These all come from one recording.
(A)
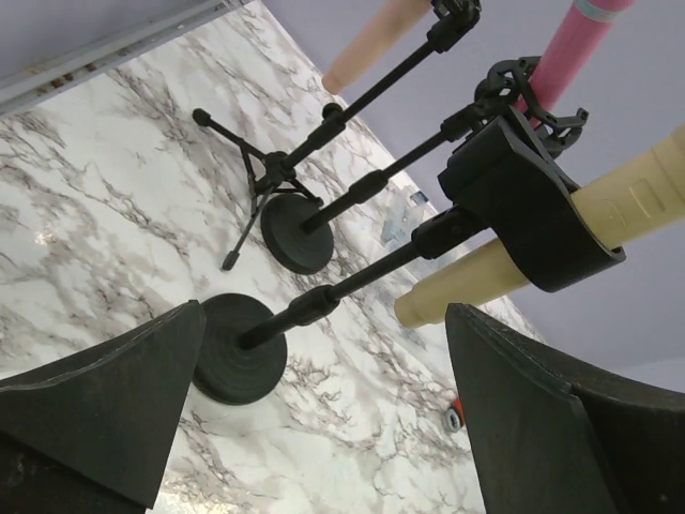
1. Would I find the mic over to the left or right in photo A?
Right.
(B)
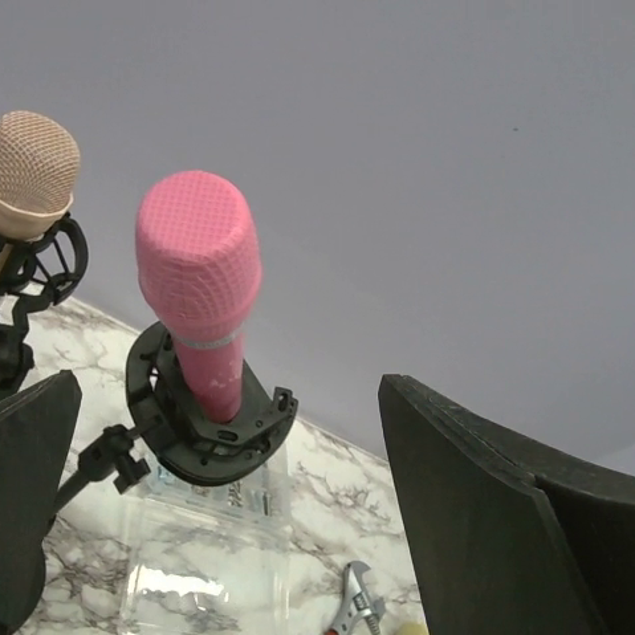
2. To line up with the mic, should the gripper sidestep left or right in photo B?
Left.
